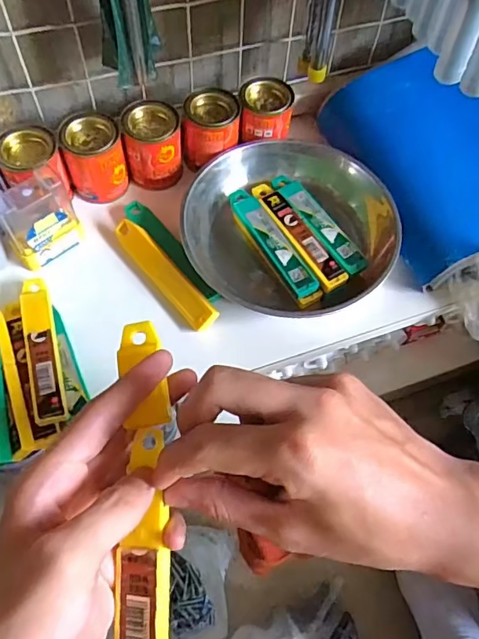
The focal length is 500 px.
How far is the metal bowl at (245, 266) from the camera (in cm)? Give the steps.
Edges: (180, 227), (402, 227)
Real span: about 21.2 cm
Span in pixels = 402 - 180 = 222 px
Depth = focal length * real span / span in pixels = 500 * 21.2 / 222 = 47.7 cm
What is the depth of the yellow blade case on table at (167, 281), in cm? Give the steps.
Edges: (118, 225), (210, 326)
Real span: about 12.4 cm
Span in pixels = sqrt((210 - 118)^2 + (326 - 225)^2) = 137 px
Depth = focal length * real span / span in pixels = 500 * 12.4 / 137 = 45.3 cm
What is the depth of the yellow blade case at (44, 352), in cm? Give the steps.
Edges: (31, 278), (52, 424)
Real span: about 12.0 cm
Span in pixels = sqrt((52 - 31)^2 + (424 - 278)^2) = 148 px
Depth = focal length * real span / span in pixels = 500 * 12.0 / 148 = 40.5 cm
